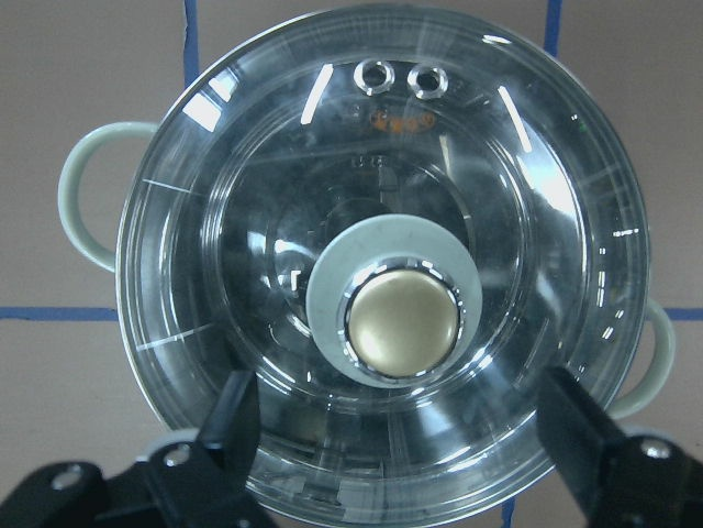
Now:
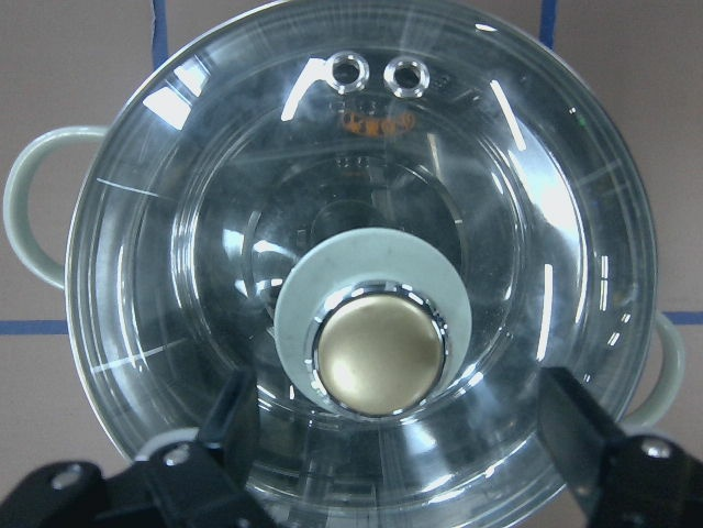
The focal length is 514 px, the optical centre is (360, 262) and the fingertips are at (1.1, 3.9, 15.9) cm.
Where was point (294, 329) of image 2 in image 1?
[325, 304]
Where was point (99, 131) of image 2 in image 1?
[141, 127]
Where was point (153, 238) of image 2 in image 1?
[186, 231]
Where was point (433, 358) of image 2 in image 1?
[450, 326]
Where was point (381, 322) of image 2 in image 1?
[405, 294]
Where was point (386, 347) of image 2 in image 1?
[409, 317]
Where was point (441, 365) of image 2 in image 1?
[456, 333]
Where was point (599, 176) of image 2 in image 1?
[599, 178]
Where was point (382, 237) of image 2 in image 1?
[404, 221]
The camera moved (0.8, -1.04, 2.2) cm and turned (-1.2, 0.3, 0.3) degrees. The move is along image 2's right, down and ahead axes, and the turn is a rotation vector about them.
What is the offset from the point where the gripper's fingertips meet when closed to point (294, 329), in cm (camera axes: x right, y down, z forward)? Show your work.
In image 1: (325, 304)
Lens distortion: small
Without the rotation = (325, 304) rotated by (1.2, -0.3, -0.3) degrees = (323, 293)
Shift in y = 293 - 329 = -36 px
Pixels from centre = 293 - 262 = 31 px
Depth = (focal length * move down - pixels from centre * move ahead) / shift = (514 * (-1.04) - 31 * 2.2) / (-36) = (-534.56 - 68.2) / (-36) = -602.76 / (-36) = 16.7 cm
Right of the camera = (x - centre x) * depth / focal length = (294 - 360) * 16.7 / 514 = -2.1 cm
Down from the camera = (y - centre y) * depth / focal length = (329 - 262) * 16.7 / 514 = 2.2 cm
Offset = (right, down, depth) - fingertips = (-2.1, 2.2, 16.7) - (1.1, 3.9, 15.9) = (-3.2, -1.7, 0.8) cm
Would the fingertips close on that exact spot? maybe
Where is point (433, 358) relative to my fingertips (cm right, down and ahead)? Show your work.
In image 1: (450, 326)
Lens distortion: small
Without the rotation = (450, 326) rotated by (1.2, -0.3, -0.3) degrees = (447, 315)
Shift in y = 315 - 358 = -43 px
Pixels from centre = 315 - 262 = 53 px
Depth = (focal length * move down - pixels from centre * move ahead) / shift = (514 * (-1.04) - 53 * 2.2) / (-43) = (-534.56 - 116.6) / (-43) = -651.16 / (-43) = 15.1 cm
Right of the camera = (x - centre x) * depth / focal length = (433 - 360) * 15.1 / 514 = 2.1 cm
Down from the camera = (y - centre y) * depth / focal length = (358 - 262) * 15.1 / 514 = 2.8 cm
Offset = (right, down, depth) - fingertips = (2.1, 2.8, 15.1) - (1.1, 3.9, 15.9) = (1.0, -1.1, -0.8) cm
Would the fingertips close on that exact spot? maybe
